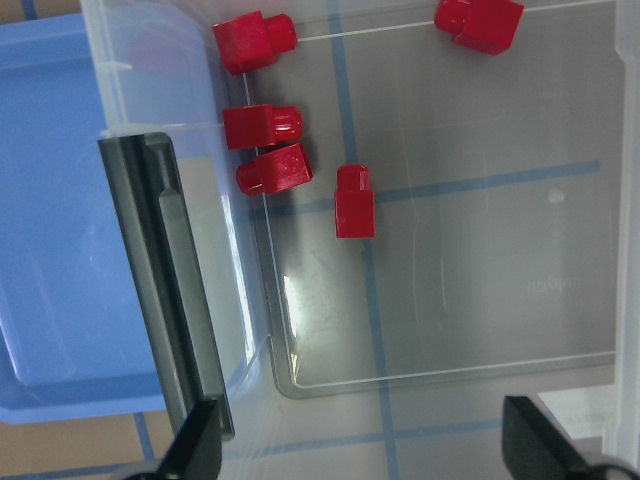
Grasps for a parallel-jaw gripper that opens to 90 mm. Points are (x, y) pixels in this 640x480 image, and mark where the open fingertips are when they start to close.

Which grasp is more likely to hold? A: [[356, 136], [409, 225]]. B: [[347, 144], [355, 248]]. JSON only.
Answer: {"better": "B", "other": "slips"}

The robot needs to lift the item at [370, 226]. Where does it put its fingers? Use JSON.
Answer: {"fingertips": [[321, 198], [384, 196]]}

